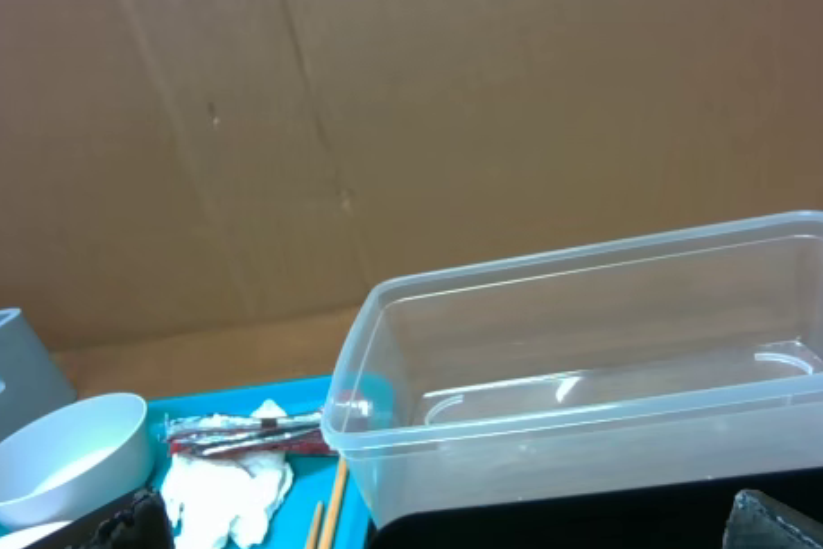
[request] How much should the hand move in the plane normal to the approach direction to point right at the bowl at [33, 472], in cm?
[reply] The gripper should go 29.9cm left and 20.9cm down.
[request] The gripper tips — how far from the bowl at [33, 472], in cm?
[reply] About 44.5cm from the bowl at [33, 472].
